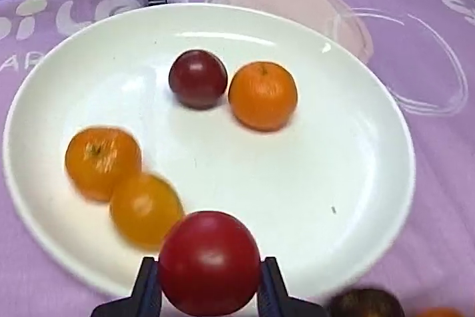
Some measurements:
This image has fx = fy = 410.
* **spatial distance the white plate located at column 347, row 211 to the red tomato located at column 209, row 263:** 15.4 centimeters
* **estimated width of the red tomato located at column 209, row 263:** 2.8 centimeters
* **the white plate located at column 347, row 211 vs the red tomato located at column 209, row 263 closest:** The red tomato
